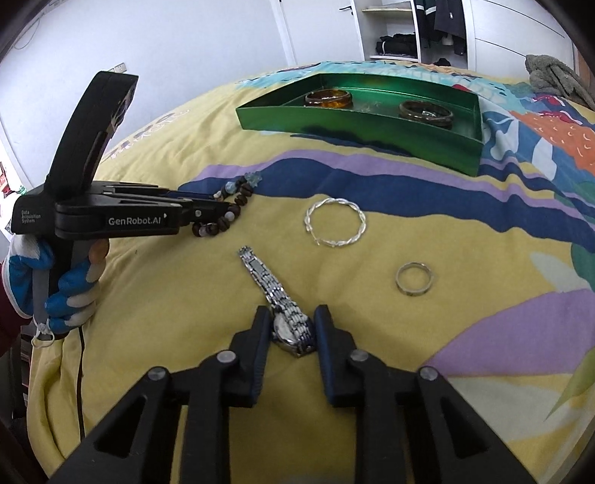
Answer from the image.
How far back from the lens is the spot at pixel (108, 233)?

approx. 0.096 meters

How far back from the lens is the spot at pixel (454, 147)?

approx. 0.148 meters

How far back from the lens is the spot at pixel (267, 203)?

approx. 0.171 meters

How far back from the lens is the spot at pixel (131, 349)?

approx. 0.111 meters

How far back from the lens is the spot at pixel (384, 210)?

approx. 0.145 meters

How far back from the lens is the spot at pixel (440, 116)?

approx. 0.226 meters

